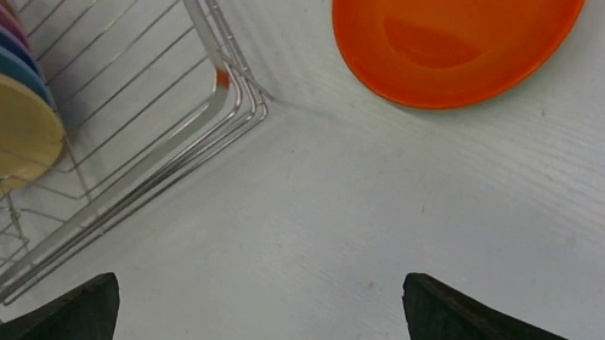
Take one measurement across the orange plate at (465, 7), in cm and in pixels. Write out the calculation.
True span ≈ 14.7 cm
Opposite edges: (333, 13), (580, 13)
Span in pixels = 580 − 333 = 247 px
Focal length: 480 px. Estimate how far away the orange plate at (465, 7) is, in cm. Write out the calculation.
Depth = focal length × true span / span in pixels = 480 × 14.7 / 247 = 28.6 cm
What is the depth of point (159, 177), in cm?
42.6
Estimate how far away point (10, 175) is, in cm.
46.9
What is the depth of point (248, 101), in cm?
38.6
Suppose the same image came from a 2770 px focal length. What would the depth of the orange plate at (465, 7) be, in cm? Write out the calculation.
Depth = focal length × true span / span in pixels = 2770 × 14.7 / 247 = 164.9 cm
